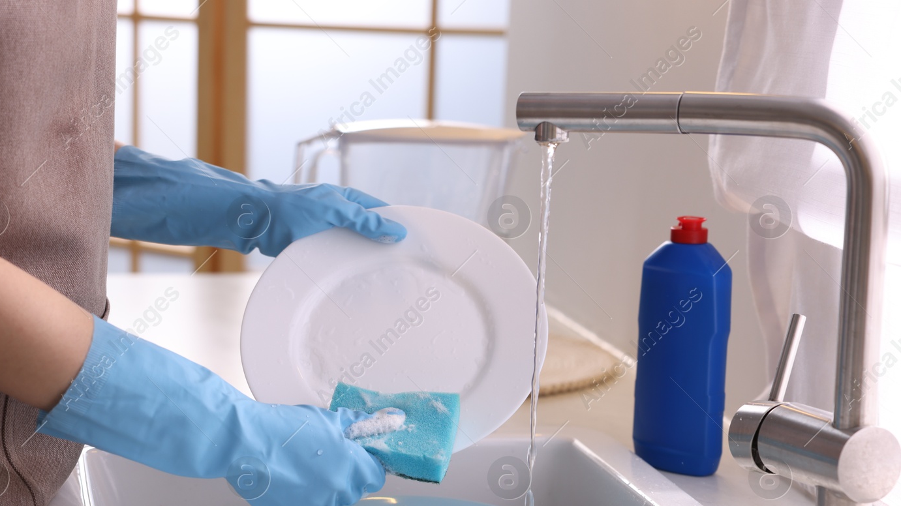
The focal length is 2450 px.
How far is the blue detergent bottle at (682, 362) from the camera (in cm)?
200.6
